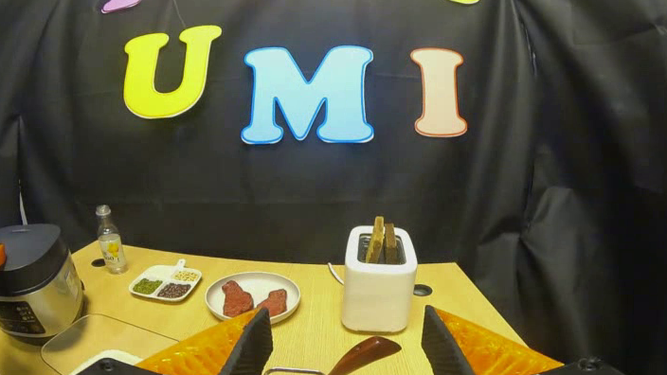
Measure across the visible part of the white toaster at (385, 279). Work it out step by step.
True size ≈ 11.4 cm
Edges: (344, 277), (414, 281)
Size in pixels = √((414 - 344)² + (281 - 277)²) = 70 px
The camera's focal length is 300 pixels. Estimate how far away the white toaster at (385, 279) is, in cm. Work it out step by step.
Depth = focal length · true size / size in pixels = 300 · 11.4 / 70 = 48.9 cm
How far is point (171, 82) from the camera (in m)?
0.723
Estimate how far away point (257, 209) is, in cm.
81.8
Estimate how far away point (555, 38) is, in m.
0.669
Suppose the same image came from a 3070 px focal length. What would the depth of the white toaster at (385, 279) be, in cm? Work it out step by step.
Depth = focal length · true size / size in pixels = 3070 · 11.4 / 70 = 500.0 cm
